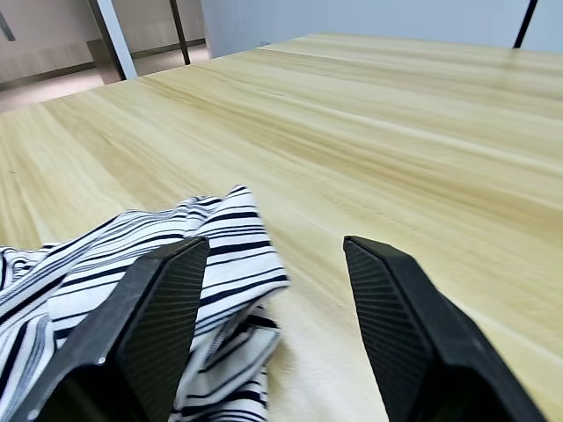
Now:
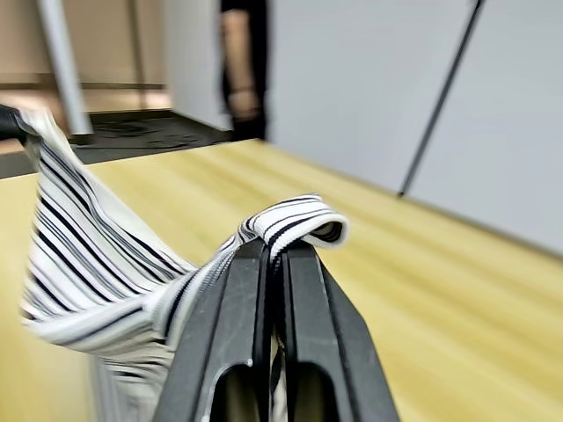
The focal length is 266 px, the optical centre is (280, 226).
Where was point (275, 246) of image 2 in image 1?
moved
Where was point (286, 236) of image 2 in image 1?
moved
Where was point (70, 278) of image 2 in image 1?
out of view
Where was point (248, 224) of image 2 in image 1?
moved
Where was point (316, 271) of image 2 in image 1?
on the gripper
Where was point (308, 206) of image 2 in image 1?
moved
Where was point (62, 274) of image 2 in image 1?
out of view
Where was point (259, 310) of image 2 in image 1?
on the gripper
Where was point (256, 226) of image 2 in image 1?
moved
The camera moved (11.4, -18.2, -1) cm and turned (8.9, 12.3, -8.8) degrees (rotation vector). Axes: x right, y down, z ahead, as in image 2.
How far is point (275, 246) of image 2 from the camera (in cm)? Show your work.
Same point in image 1: it moved, so can't triangulate
Depth ≈ 8.3 cm
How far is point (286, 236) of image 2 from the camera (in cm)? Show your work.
Same point in image 1: it moved, so can't triangulate
Depth ≈ 8.6 cm
